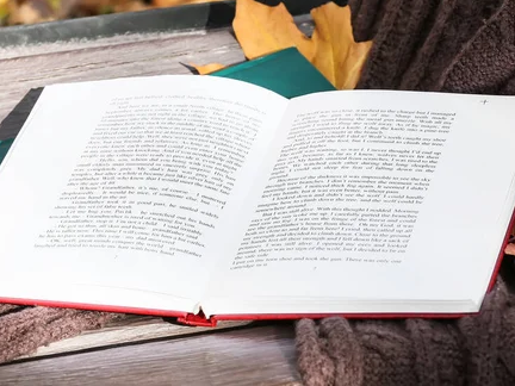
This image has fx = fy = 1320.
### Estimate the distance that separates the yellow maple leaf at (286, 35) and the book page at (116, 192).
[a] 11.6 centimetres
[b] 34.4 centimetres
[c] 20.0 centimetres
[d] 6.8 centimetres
c

